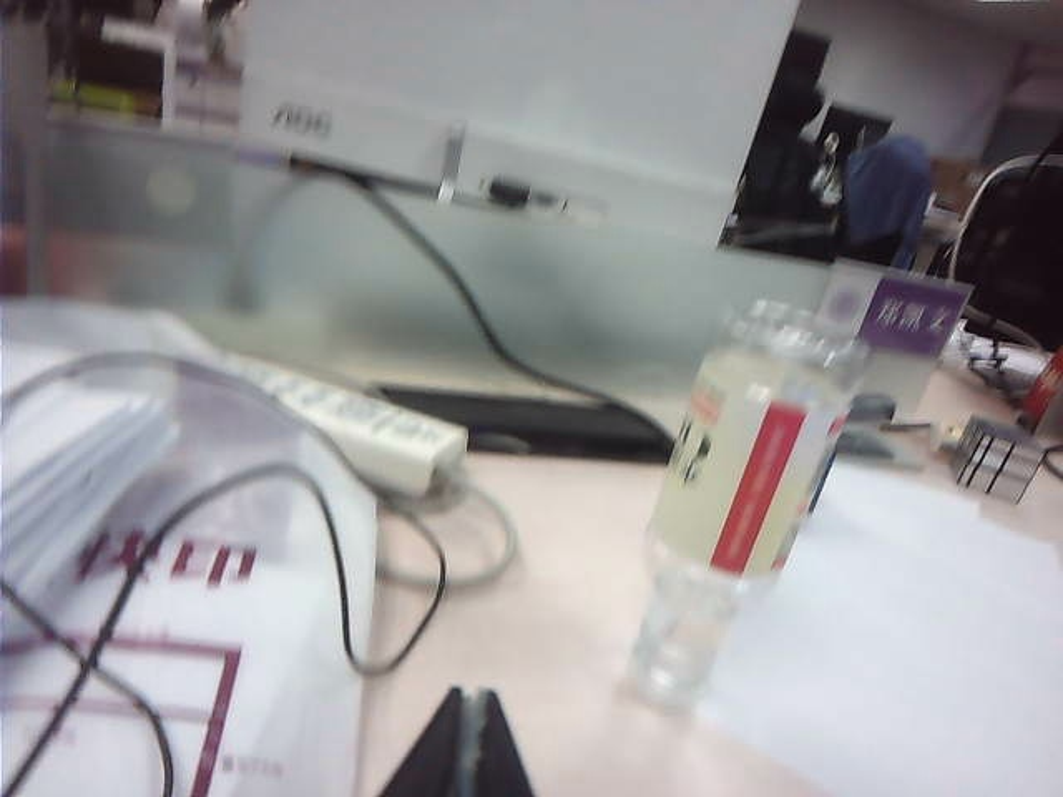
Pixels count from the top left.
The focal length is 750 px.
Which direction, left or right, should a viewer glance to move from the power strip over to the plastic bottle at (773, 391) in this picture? Right.
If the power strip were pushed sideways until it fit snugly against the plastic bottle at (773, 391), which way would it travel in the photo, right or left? Right.
